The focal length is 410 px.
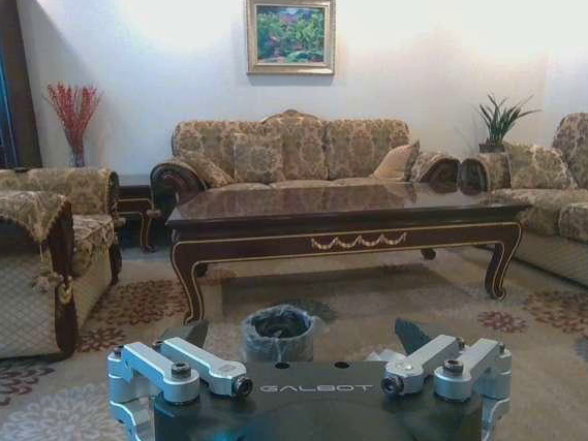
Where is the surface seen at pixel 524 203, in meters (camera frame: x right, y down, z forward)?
(1.102, -0.079, 1.975)

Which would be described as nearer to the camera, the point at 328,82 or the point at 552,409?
the point at 552,409

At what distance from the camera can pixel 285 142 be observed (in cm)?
351.5

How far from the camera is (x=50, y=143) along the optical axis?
343.3 cm

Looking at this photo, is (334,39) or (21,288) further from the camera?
(334,39)

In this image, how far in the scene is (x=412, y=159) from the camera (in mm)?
3300

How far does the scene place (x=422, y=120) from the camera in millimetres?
4035

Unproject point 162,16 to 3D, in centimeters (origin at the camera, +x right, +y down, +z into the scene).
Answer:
(-110.1, -171.6, 342.0)

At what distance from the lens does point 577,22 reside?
384.5 centimetres

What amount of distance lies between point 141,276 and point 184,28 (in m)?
2.21

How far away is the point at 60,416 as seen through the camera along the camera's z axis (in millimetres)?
1236

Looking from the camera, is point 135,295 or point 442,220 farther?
point 135,295

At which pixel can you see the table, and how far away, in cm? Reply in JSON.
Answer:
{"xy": [347, 222], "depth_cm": 185.1}

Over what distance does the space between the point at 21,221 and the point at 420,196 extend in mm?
1822

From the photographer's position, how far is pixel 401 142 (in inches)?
144.81

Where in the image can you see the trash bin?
[277,334]

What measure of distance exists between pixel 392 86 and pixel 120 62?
2.44 m

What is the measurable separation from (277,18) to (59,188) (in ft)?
7.96

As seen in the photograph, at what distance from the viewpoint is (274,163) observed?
3388 mm
